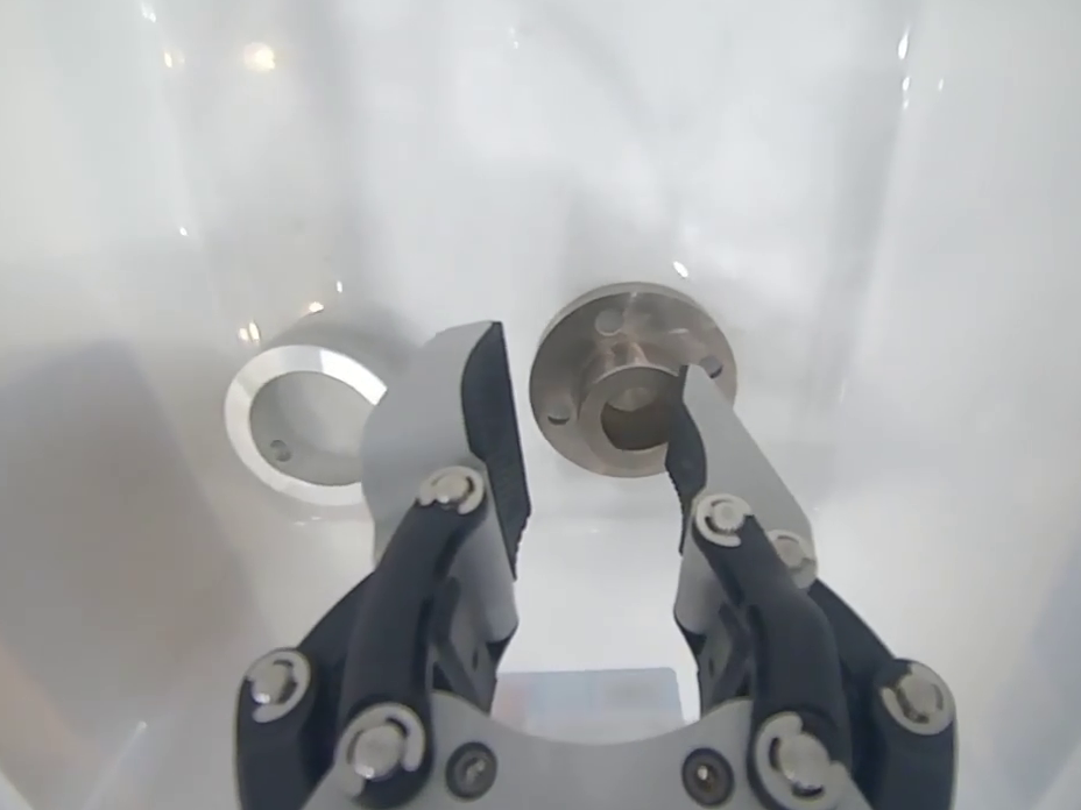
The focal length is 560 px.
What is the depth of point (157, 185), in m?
0.130
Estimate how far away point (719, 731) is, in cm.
6.4
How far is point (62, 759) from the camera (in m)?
0.101
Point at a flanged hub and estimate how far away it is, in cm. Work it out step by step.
Location: (623, 335)
Edges: (552, 446), (700, 307)
Span in the image = √((700 - 552)² + (446 - 307)²) = 203 px
Physical span ≈ 5.1 cm
Depth = focal length · physical span / span in the image = 560 · 5.1 / 203 = 14.1 cm
